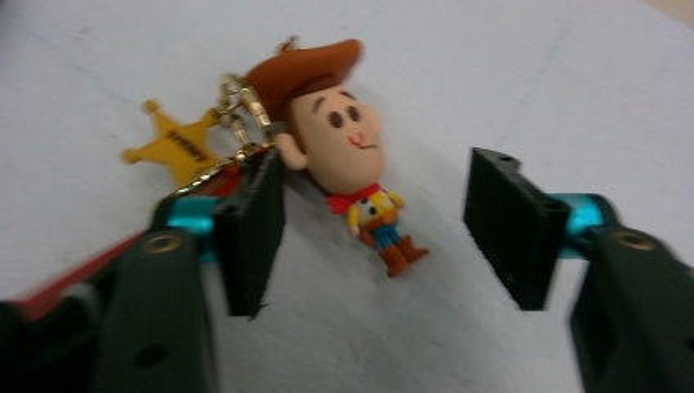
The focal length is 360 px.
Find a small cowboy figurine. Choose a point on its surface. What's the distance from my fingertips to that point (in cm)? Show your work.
Where the fingertips would meet: pixel (374, 216), depth ≈ 11.2 cm
Small cowboy figurine: pixel (328, 144), depth ≈ 10.2 cm
Forward = object depth - fingertip depth = 10.2 - 11.2 = -1.0 cm
Right of the fingertips ≈ -1.4 cm
Down from the fingertips ≈ -2.1 cm
Straight-line distance = √(forward² + right² + down²) = √((-1.0)² + (-1.4)² + (-2.1)²) = 2.7 cm
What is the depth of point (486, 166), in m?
0.088
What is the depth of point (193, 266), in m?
0.061
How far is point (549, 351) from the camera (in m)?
0.103
